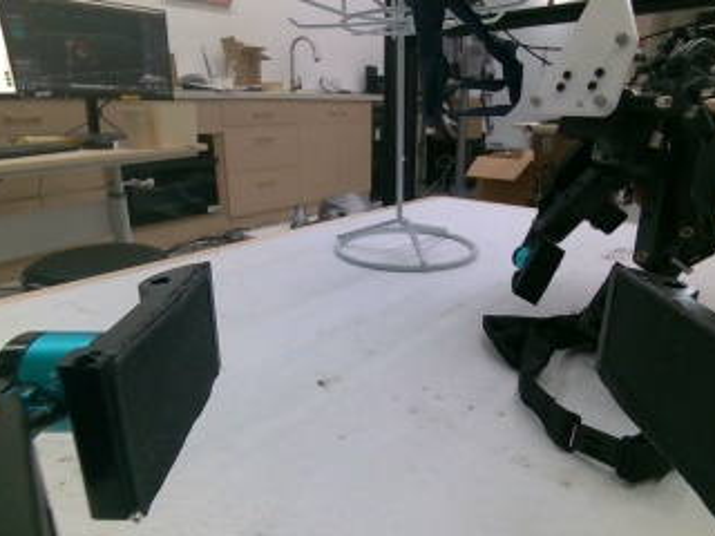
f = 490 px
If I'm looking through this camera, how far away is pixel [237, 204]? Roughly 3.01 metres
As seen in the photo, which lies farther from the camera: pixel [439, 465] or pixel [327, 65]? Pixel [327, 65]
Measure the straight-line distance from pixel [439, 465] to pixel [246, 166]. Roughly 2.96 metres
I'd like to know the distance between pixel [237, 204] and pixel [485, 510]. Roughly 2.98 metres
